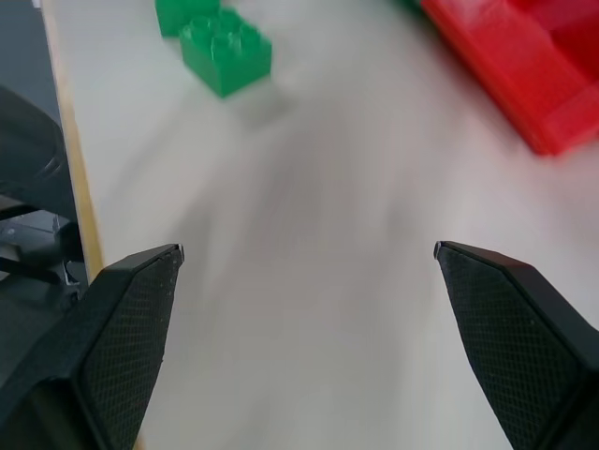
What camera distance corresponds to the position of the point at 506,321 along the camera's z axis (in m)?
0.072

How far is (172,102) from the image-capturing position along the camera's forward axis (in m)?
0.182

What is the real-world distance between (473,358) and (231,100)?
0.156 meters

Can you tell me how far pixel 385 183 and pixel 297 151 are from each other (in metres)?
0.044

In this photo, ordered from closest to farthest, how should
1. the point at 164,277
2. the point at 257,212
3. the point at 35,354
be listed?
the point at 35,354
the point at 164,277
the point at 257,212

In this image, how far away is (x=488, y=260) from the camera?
0.265 ft

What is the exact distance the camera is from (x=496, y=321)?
0.075 metres

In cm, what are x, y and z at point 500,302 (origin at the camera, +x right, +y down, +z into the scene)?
(4.2, 1.6, 7.4)

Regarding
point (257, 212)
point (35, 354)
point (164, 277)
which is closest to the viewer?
point (35, 354)

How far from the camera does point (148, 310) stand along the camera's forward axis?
7.9 cm

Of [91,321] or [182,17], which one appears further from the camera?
[182,17]

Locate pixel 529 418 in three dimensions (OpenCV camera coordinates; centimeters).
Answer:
(4.2, 3.5, 6.5)

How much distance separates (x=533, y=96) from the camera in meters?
0.170

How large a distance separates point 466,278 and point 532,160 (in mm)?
129

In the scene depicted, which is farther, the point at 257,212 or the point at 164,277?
the point at 257,212

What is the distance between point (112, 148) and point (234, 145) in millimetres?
54

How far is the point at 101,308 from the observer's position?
2.52 inches

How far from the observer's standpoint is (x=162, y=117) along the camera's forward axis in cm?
17.7

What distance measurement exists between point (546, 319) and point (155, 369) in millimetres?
78

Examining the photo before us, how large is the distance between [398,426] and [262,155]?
0.121 metres

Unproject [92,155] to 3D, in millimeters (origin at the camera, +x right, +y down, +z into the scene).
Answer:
(-89, -30, 161)

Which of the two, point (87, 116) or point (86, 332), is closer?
point (86, 332)

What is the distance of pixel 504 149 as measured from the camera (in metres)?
0.185
